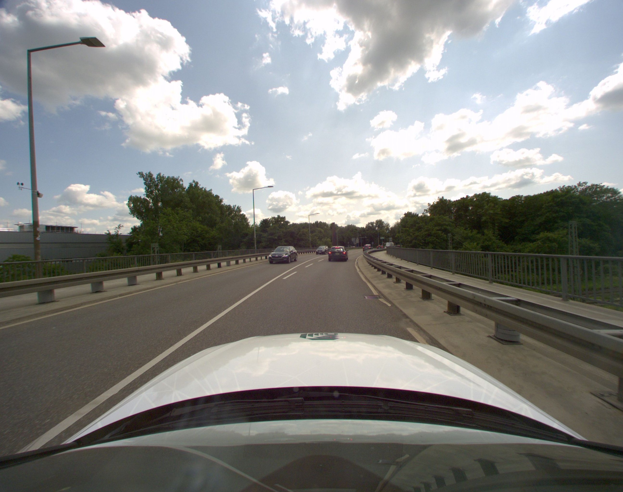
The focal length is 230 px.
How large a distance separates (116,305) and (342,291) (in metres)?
6.36

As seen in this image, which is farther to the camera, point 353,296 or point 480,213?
point 480,213

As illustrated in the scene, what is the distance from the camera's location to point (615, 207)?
208 ft

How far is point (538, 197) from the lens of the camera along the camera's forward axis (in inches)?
2546

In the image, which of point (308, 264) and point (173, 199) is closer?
point (308, 264)

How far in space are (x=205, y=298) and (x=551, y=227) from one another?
265ft

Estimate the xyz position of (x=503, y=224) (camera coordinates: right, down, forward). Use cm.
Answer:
(5503, -577, 6849)

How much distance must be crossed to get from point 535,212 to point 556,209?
450 inches

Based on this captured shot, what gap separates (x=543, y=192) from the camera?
225 ft

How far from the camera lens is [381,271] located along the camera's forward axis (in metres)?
11.2

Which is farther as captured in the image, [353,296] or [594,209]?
[594,209]

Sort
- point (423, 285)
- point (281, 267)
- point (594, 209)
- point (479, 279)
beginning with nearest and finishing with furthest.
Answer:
point (423, 285)
point (479, 279)
point (281, 267)
point (594, 209)

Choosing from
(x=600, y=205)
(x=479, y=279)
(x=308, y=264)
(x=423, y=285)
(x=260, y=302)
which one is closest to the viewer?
(x=423, y=285)

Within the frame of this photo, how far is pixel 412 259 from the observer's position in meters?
15.8

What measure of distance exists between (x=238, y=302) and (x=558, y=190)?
93.7m

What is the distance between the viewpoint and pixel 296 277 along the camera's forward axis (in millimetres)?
11247

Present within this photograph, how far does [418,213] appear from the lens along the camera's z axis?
72.0m

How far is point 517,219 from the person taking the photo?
69597 millimetres

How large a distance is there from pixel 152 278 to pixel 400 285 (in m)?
10.7

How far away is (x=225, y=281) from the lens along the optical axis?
10.0 metres

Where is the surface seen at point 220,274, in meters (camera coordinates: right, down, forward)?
(-5.11, 1.59, 12.51)

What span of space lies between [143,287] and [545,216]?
8317 cm

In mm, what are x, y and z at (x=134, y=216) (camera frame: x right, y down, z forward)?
(-54080, -8193, 69549)
